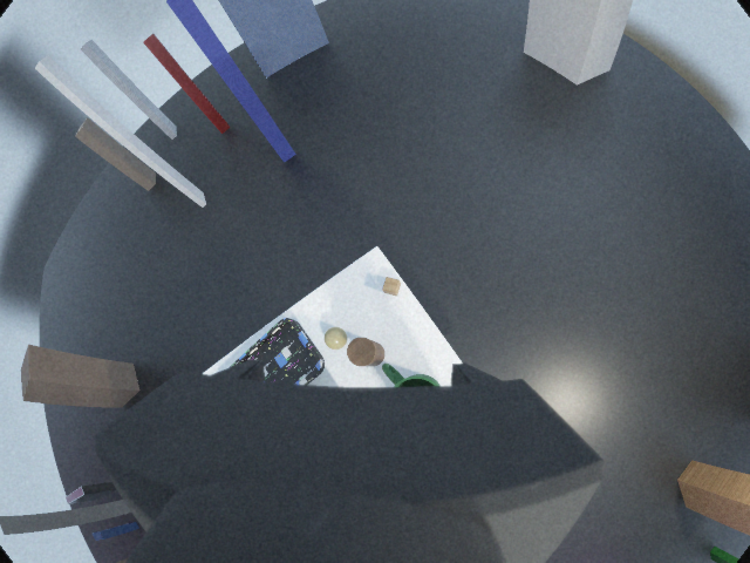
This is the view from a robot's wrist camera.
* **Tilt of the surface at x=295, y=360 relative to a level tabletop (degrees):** 0°
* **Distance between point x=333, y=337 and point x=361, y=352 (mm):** 75 mm
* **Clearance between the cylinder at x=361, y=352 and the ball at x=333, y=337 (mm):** 24 mm
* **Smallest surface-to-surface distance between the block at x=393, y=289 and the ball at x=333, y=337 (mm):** 94 mm
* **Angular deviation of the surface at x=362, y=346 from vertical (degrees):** 89°
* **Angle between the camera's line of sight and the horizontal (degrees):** 69°
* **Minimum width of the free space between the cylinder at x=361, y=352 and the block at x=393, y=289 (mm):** 86 mm
